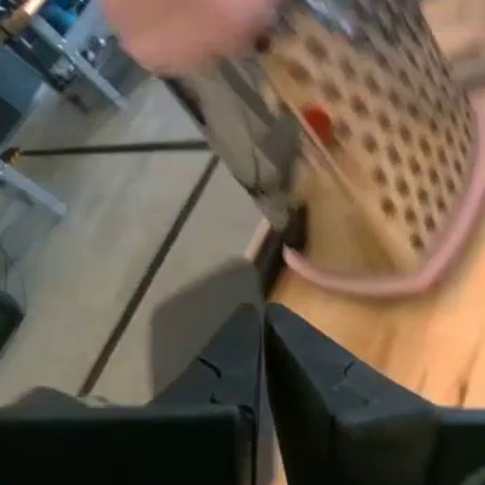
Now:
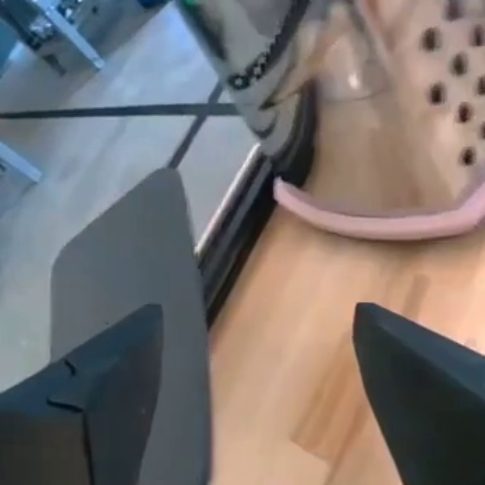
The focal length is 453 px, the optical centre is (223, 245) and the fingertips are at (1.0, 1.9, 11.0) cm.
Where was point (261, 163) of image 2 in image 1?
[272, 235]
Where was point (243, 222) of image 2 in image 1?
[265, 272]
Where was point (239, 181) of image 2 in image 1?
[257, 246]
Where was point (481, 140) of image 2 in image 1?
[425, 231]
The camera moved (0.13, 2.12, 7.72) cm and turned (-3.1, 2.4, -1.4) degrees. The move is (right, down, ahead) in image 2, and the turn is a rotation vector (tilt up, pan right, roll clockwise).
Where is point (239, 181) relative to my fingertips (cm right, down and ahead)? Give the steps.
Match in image 1: (257, 246)
Lens distortion: small
With the camera's turn undone = (257, 246) rotated by (3.1, -2.4, 1.4) degrees = (238, 222)
Shift in y = 222 − 181 = 41 px
Pixels from centre = 222 − 245 = -23 px
Depth = (focal length × move down − pixels from centre × move ahead) / shift = (453 × 2.12 − (-23) × 7.72) / 41 = (960.36 − (-177.56)) / 41 = 1137.92 / 41 = 27.8 cm
Right of the camera = (x − centre x) × depth / focal length = (239 − 223) × 27.8 / 453 = 1.0 cm
Down from the camera = (y − centre y) × depth / focal length = (181 − 245) × 27.8 / 453 = -3.9 cm
From the fingertips = (right, down, depth) − fingertips = (1.0, -3.9, 27.8) − (1.0, 1.9, 11.0) = (0.0, -5.8, 16.8) cm
If I closed now, would that point be between the fingertips? no
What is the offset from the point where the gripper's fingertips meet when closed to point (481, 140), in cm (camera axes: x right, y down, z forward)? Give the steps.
Match in image 1: (425, 231)
Lens distortion: small
With the camera's turn undone = (425, 231) rotated by (3.1, -2.4, 1.4) degrees = (404, 212)
Shift in x = 404 − 481 = -77 px
Pixels from centre = 404 − 223 = 181 px
Depth = (focal length × move right − pixels from centre × move ahead) / shift = (453 × 0.13 − 181 × 7.72) / (-77) = (58.89 − 1397.32) / (-77) = -1338.43 / (-77) = 17.4 cm
Right of the camera = (x − centre x) × depth / focal length = (481 − 223) × 17.4 / 453 = 9.9 cm
Down from the camera = (y − centre y) × depth / focal length = (140 − 245) × 17.4 / 453 = -4.0 cm
From the fingertips = (right, down, depth) − fingertips = (9.9, -4.0, 17.4) − (1.0, 1.9, 11.0) = (8.9, -5.9, 6.4) cm
If I closed now, would that point be between the fingertips? no
